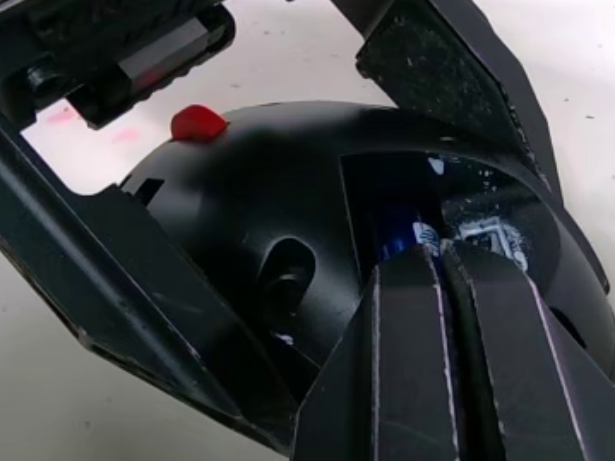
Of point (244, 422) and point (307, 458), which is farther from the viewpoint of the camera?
point (244, 422)

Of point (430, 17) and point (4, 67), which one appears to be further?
point (430, 17)

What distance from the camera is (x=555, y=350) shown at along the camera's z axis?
67 millimetres

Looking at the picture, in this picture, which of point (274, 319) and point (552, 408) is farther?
point (274, 319)

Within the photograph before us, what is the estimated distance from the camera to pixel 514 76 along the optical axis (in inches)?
4.69

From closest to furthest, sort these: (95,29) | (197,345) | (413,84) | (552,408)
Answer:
(552,408), (197,345), (95,29), (413,84)

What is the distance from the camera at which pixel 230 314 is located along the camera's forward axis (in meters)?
0.09

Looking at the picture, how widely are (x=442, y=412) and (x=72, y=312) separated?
49 millimetres

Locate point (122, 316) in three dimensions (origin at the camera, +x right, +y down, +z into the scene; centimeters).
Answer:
(-2.3, 1.1, 8.5)

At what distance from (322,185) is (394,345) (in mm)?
41

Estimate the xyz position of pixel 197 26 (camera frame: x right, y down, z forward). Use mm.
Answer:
(-21, -40, 134)

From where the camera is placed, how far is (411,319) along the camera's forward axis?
73 millimetres

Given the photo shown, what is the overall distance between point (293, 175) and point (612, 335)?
0.06 meters

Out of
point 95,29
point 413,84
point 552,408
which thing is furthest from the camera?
point 413,84

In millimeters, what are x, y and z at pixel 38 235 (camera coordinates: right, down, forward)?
(-34, 1, 88)

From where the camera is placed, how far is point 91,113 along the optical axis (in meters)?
0.13

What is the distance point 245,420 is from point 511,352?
0.04 meters

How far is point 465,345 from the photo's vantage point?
0.07 metres

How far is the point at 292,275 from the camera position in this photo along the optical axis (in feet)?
0.32

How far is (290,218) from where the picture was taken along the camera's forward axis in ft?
0.33

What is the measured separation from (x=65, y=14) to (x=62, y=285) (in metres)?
0.04

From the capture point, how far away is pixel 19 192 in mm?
90
